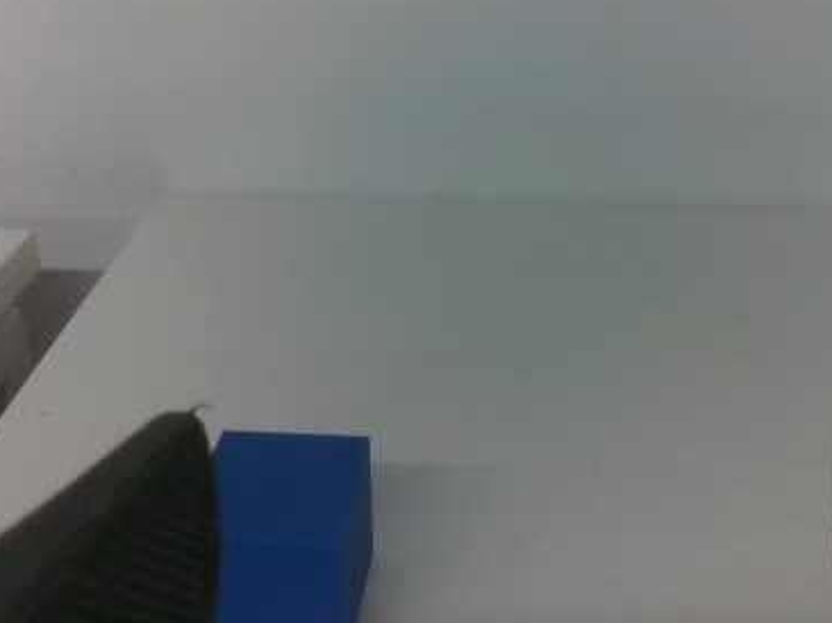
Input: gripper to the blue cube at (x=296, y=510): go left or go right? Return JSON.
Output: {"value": "left"}
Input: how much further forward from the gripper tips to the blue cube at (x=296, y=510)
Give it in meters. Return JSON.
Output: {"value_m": 0.160}
